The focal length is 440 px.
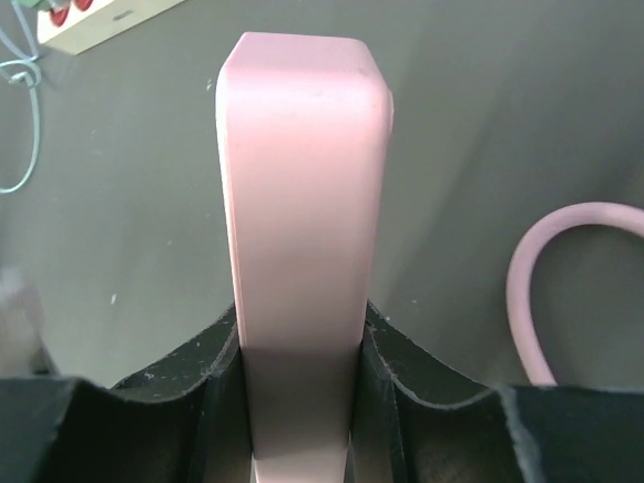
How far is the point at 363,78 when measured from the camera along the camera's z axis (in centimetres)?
6.9

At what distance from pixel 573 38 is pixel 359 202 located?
0.401 feet

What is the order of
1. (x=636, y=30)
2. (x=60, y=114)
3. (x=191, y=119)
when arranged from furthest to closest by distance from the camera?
(x=60, y=114), (x=191, y=119), (x=636, y=30)

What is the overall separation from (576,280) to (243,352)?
4.57 inches

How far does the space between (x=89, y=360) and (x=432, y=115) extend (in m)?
0.345

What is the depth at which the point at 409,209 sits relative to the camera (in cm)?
18.4

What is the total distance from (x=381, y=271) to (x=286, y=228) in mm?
119

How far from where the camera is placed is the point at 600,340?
0.463 feet

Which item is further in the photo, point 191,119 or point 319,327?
point 191,119

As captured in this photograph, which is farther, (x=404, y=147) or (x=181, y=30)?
(x=181, y=30)

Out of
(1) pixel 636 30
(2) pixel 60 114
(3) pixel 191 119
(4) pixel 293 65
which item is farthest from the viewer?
(2) pixel 60 114

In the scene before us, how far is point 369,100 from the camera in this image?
0.223 feet

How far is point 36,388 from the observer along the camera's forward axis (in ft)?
0.108

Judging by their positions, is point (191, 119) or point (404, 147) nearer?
point (404, 147)

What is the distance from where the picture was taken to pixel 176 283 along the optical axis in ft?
0.939

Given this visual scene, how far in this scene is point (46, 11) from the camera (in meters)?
0.343

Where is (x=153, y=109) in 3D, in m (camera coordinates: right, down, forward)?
(-0.120, -0.094, 0.306)

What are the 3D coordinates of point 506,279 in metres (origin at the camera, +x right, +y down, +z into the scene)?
(0.067, 0.014, 0.160)

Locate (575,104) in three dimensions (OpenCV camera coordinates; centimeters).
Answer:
(8.6, -4.6, 14.6)

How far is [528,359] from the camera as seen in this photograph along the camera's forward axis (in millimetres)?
151

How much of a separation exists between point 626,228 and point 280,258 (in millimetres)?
118

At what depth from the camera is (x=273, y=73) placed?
0.067 metres

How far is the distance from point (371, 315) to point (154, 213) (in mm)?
232
